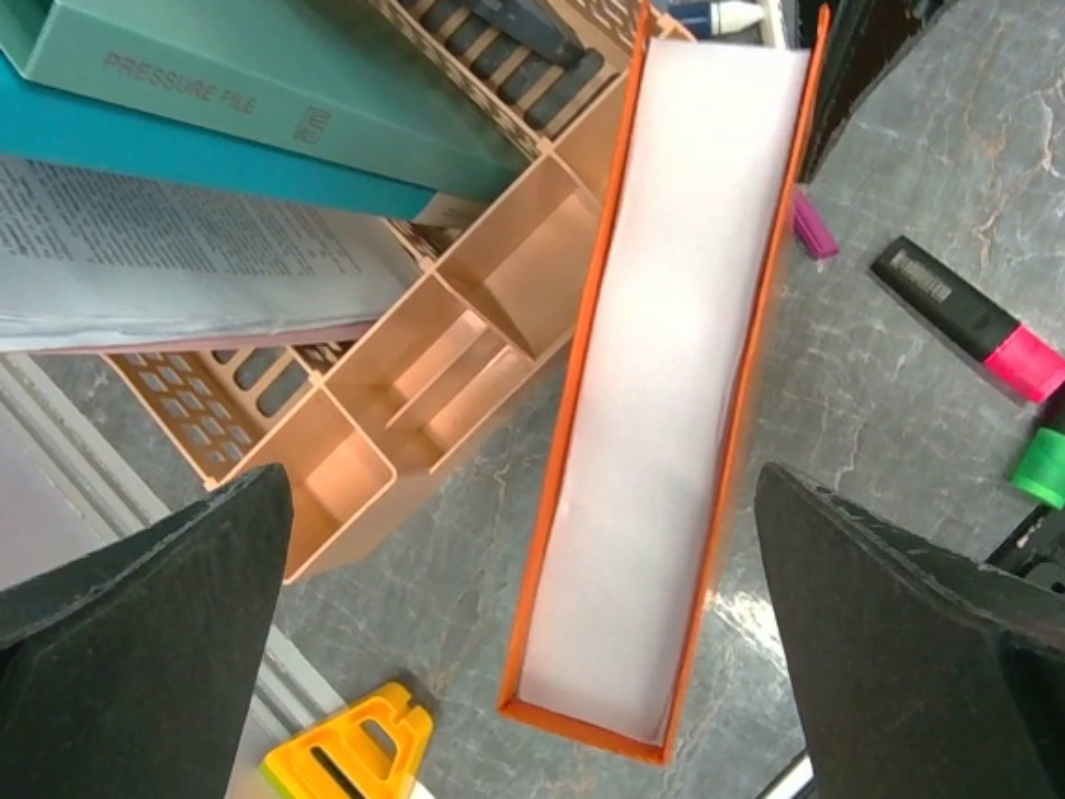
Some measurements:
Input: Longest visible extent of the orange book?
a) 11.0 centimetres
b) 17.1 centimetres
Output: b
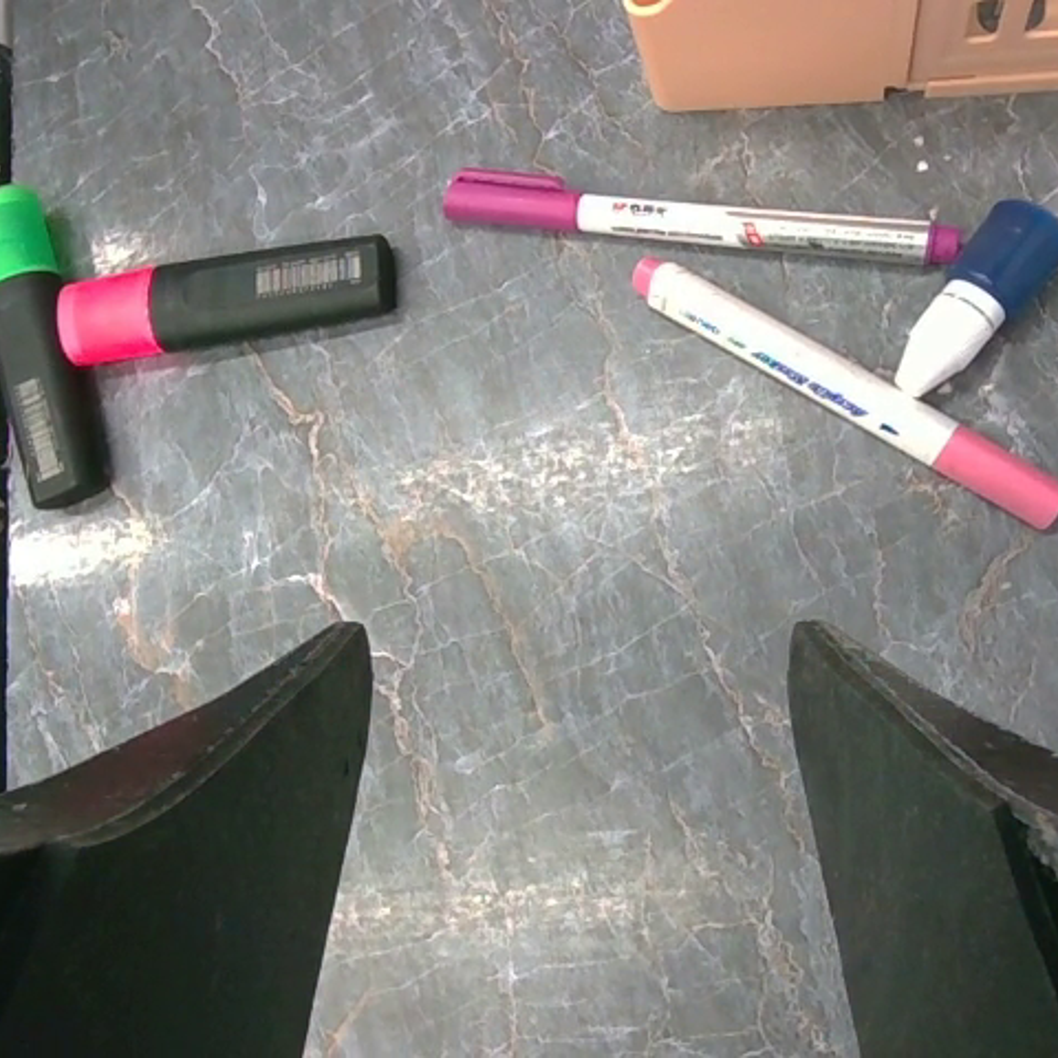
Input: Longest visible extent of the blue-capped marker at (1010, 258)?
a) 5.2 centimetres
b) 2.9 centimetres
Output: a
